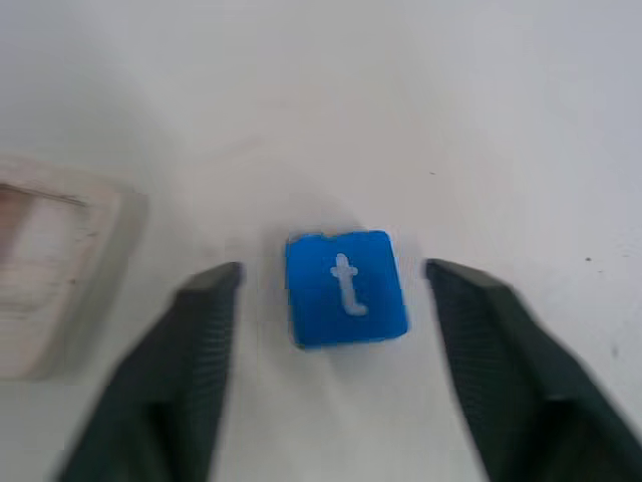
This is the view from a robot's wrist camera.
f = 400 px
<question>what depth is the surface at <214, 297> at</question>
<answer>The distance from the camera to the surface at <214, 297> comes out to 7.7 cm.</answer>
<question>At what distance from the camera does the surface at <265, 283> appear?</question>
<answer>The depth of the surface at <265, 283> is 12.8 cm.</answer>
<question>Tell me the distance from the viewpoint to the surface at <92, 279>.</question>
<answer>From where the picture was taken, the surface at <92, 279> is about 11.8 cm away.</answer>
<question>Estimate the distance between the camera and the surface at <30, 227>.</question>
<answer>Looking through the camera, the surface at <30, 227> is about 12.2 cm away.</answer>
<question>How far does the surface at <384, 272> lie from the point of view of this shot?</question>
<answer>The surface at <384, 272> lies at roughly 11.7 cm from the camera.</answer>
